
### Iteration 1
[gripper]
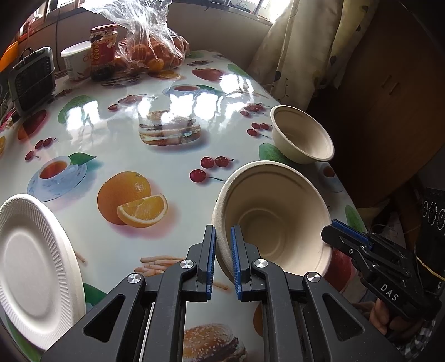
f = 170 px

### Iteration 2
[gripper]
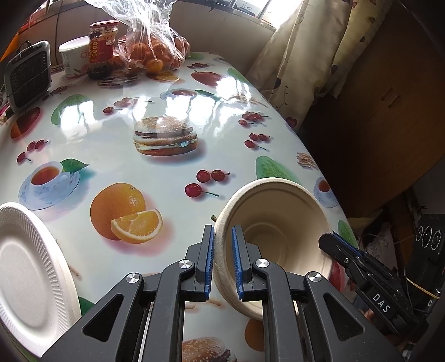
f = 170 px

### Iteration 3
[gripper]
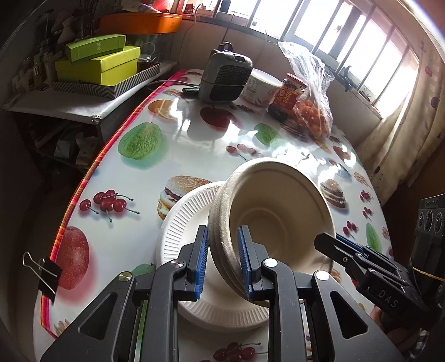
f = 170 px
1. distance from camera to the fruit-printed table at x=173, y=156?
Close to 0.254 meters.
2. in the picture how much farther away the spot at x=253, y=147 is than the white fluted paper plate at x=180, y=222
That's about 0.151 meters.
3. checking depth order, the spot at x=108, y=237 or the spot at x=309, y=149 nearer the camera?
The spot at x=108, y=237 is the nearer one.
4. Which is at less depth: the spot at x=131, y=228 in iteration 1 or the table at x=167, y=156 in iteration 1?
Closer: the spot at x=131, y=228 in iteration 1
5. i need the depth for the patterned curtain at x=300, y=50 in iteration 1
Around 0.377 meters.
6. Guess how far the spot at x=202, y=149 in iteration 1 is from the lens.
Close to 0.232 meters.
